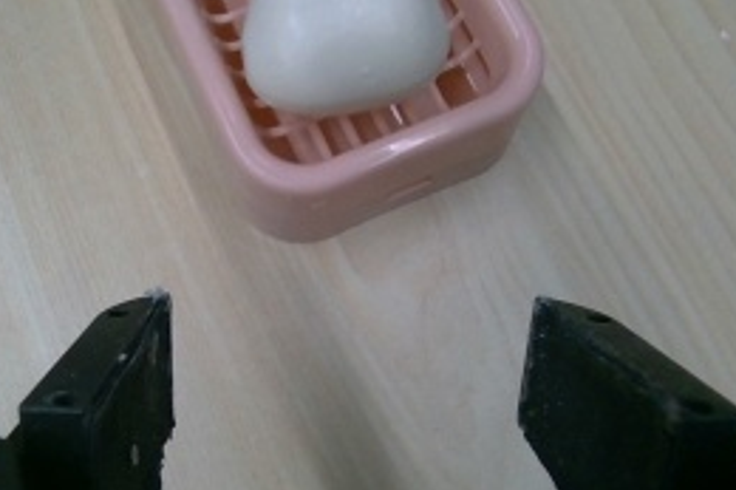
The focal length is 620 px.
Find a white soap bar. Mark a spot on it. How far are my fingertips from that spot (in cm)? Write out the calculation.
Where the fingertips would meet: pixel (336, 327), depth ≈ 11.2 cm
White soap bar: pixel (343, 29), depth ≈ 14.1 cm
Forward = object depth − fingertip depth = 14.1 − 11.2 = 2.9 cm
Right of the fingertips ≈ 0.4 cm
Down from the fingertips ≈ -6.6 cm
Distance = √(forward² + right² + down²) = √(2.9² + 0.4² + (-6.6)²) = 7.2 cm
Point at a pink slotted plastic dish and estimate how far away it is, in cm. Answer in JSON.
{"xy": [326, 171], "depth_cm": 14.9}
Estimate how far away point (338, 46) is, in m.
0.141
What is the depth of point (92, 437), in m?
0.068
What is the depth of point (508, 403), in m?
0.168
